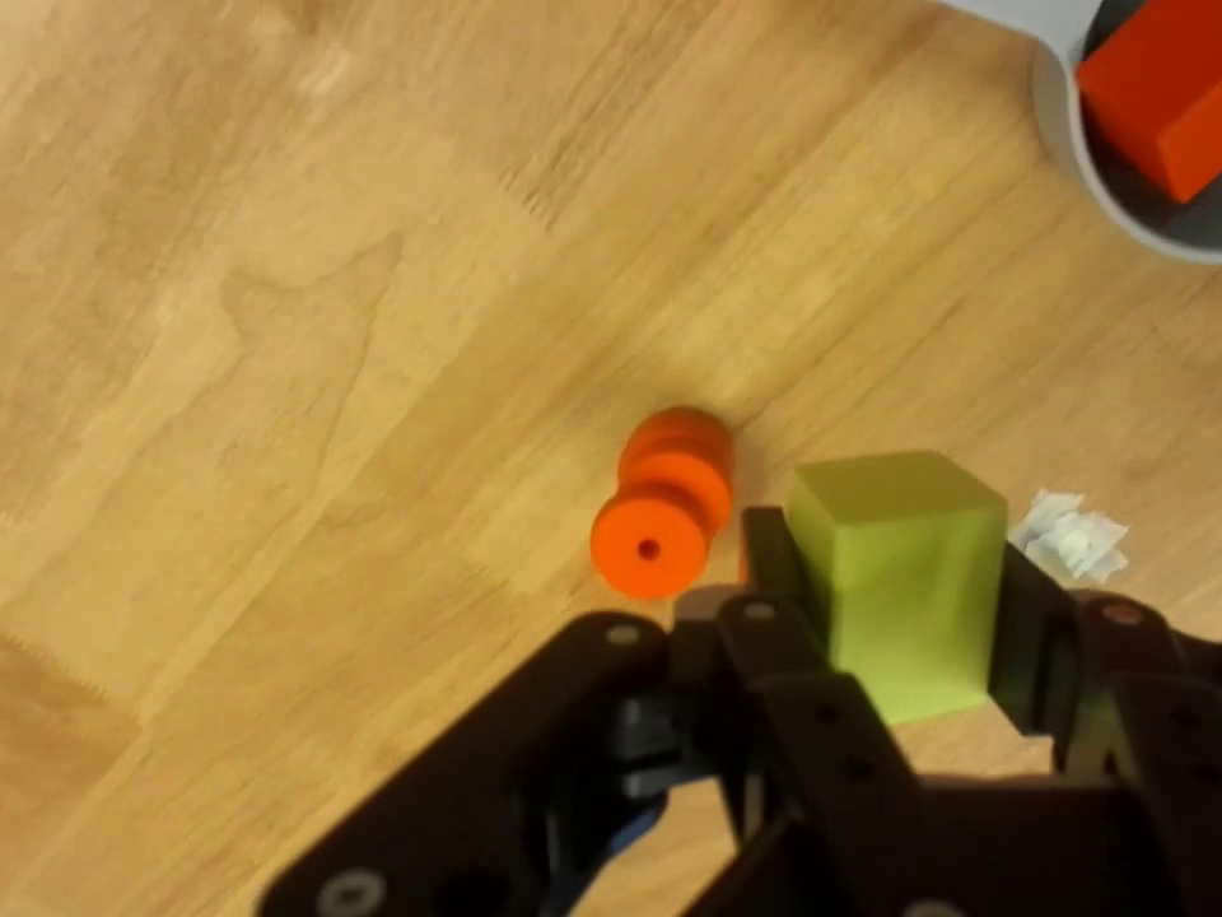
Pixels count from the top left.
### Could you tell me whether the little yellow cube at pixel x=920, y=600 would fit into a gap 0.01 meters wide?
no

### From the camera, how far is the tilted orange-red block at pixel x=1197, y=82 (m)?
Approximately 0.196 meters.

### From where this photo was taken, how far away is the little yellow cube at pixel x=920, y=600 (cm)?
Looks like 14.2 centimeters.

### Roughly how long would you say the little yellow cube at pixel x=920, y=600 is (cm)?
Looks like 4.3 centimeters.

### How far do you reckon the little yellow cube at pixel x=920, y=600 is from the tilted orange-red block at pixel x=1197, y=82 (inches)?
It comes to 5.3 inches.

